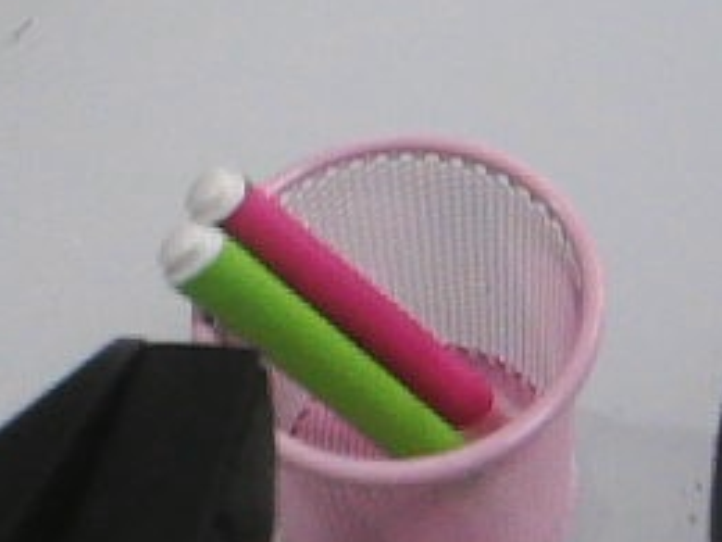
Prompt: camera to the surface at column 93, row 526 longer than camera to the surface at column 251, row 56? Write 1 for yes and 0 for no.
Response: 0

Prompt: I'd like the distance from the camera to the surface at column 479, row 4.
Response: around 47.5 cm

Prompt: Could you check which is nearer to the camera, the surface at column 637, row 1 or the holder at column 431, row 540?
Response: the holder at column 431, row 540

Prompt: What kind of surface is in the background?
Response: A plain light grey surface.

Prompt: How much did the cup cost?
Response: The photo can't show that.

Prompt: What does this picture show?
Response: Two markers with white ends, one green and one dark pink, stand in a pink mesh cup, with a black gripper finger at the lower left.

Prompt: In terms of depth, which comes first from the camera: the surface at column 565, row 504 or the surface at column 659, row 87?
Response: the surface at column 565, row 504

